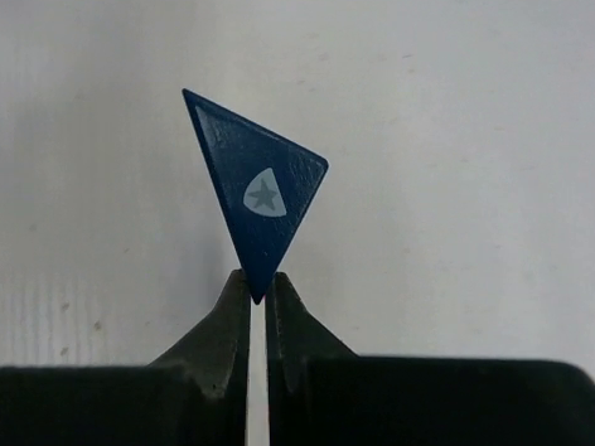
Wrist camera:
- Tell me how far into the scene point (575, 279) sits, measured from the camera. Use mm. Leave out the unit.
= 251
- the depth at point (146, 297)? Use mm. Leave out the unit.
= 205
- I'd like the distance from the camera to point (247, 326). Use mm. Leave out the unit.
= 101
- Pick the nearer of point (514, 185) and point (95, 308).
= point (95, 308)
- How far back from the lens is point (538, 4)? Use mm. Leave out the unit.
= 277
